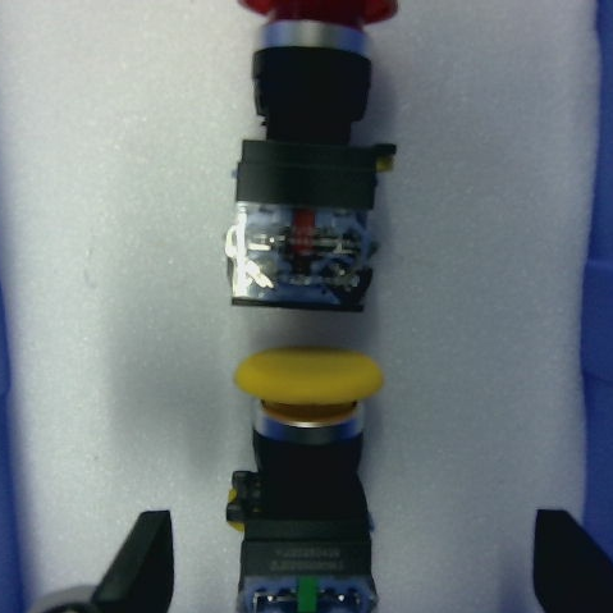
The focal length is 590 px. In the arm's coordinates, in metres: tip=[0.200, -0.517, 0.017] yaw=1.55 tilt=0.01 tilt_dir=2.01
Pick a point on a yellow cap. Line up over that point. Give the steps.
Yellow cap: pixel (291, 376)
Where the gripper would land: (359, 522)
Gap right in the image ≈ -0.017 m
Gap up in the image ≈ 0.041 m
Image right, in the arm's axes = (cos(yaw), sin(yaw)) = (cos(1.55), sin(1.55)) = (0.021, 1.000)
Image up, in the arm's axes = (-sin(yaw), cos(yaw)) = (-1.000, 0.021)
Move = gap right × image right + gap up × image up = -0.017 × (0.021, 1.000) + 0.041 × (-1.000, 0.021) = (-0.041, -0.016) m
New position = tip + move = (0.200, -0.517) + (-0.041, -0.016) = (0.159, -0.533) m
Length of the move = √((-0.041)² + (-0.016)²) = 0.044 m
Lined up before moving (within 0.02 m)? 0.044 ≥ 0.02, so no
